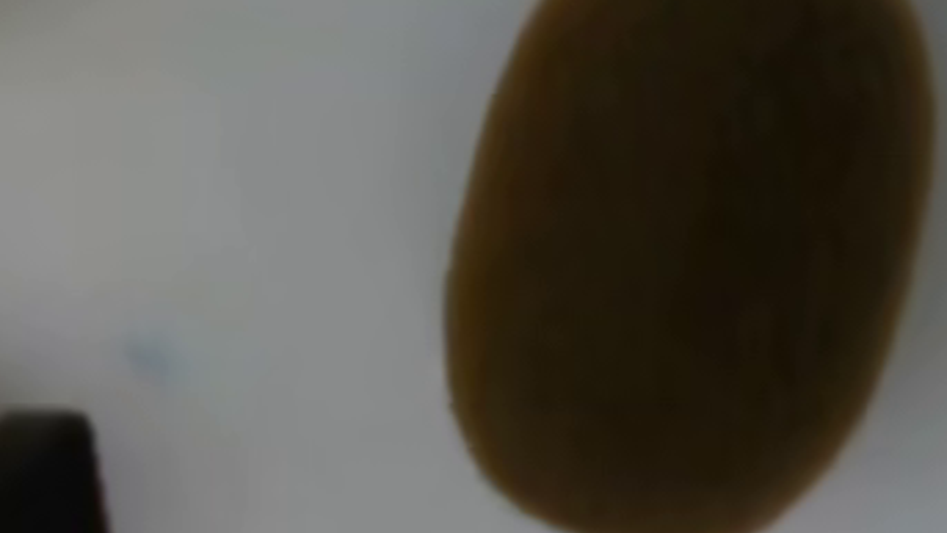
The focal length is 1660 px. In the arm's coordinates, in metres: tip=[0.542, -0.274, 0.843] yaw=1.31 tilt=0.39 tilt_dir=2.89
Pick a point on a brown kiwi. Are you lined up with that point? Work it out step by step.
Brown kiwi: pixel (694, 208)
Spot straight below the gripper: (727, 328)
Offset right in the picture ≈ -0.004 m
Offset up in the picture ≈ 0.014 m
Picture right, in the arm's axes = (cos(yaw), sin(yaw)) = (cos(1.31), sin(1.31)) = (0.258, 0.966)
Picture up, in the arm's axes = (-sin(yaw), cos(yaw)) = (-0.966, 0.258)
Move = offset right · picture right + offset up · picture up = -0.004 · (0.258, 0.966) + 0.014 · (-0.966, 0.258) = (-0.015, 0.000) m
Goal = tip + move = (0.542, -0.274) + (-0.015, 0.000) = (0.527, -0.274) m
Distance to move = √((-0.015)² + 0.000²) = 0.015 m
Lined up (within 0.02 m)? 0.015 < 0.02, so yes
